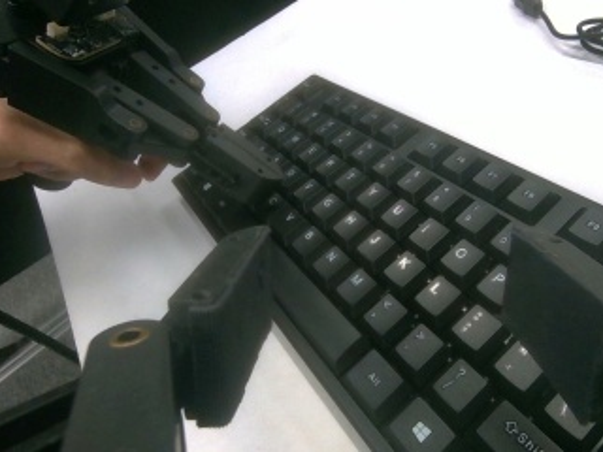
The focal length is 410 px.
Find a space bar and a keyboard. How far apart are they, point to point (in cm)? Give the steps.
Space bar: at (334, 338), depth ≈ 16.2 cm
Keyboard: at (392, 213), depth ≈ 19.0 cm
Offset across the image ≈ 5.6 cm
Depth offset = 19.0 - 16.2 = 2.8 cm
Total distance = √(offset across the image² + depth offset²) = √(5.6² + 2.8²) = 6.3 cm
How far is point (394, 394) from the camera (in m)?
0.141
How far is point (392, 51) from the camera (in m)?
0.328
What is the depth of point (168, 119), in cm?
19.1
